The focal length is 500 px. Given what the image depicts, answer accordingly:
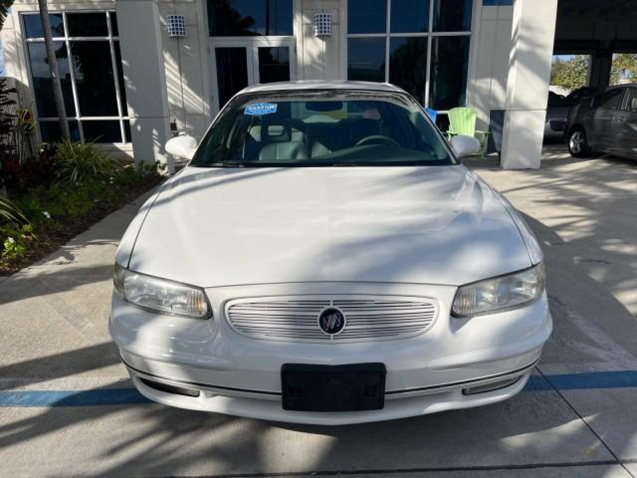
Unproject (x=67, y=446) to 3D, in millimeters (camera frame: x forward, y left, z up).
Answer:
(2365, 1182, -974)

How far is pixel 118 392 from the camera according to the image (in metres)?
2.78

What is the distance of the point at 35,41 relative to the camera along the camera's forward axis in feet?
34.1

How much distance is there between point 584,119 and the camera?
10.8 metres

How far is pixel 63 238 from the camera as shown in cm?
540

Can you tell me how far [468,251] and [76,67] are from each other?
1090cm

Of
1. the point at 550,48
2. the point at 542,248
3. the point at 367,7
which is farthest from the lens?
the point at 367,7

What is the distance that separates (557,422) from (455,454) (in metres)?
0.60

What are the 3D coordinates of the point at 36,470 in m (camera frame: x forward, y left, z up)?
(2.22, 1.24, -1.02)

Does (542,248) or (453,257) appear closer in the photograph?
(453,257)

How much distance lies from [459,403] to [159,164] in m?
7.72

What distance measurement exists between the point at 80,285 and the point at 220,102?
7.46 meters

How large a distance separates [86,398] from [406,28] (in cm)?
1010

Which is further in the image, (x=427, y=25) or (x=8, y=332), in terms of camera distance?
(x=427, y=25)

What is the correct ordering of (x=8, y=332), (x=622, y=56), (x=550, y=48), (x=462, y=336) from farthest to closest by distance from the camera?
1. (x=622, y=56)
2. (x=550, y=48)
3. (x=8, y=332)
4. (x=462, y=336)

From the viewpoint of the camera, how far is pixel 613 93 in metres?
10.0

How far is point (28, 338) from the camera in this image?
3357mm

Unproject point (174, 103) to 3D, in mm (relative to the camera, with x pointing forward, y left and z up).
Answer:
(10602, 3034, 2857)

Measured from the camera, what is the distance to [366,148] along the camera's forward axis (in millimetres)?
3389

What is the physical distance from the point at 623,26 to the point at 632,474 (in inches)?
1002

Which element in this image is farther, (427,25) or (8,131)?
(427,25)

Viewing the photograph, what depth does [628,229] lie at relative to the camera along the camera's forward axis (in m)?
5.62

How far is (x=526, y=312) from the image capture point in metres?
2.12
